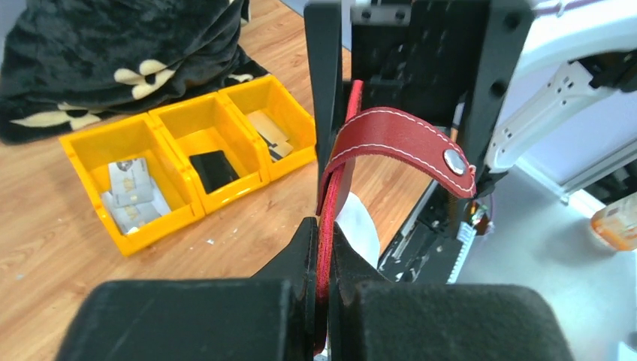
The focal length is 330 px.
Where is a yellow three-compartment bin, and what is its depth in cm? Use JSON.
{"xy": [197, 125], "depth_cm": 58.8}
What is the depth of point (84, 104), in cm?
52.7
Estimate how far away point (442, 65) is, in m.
0.193
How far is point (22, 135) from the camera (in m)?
0.493
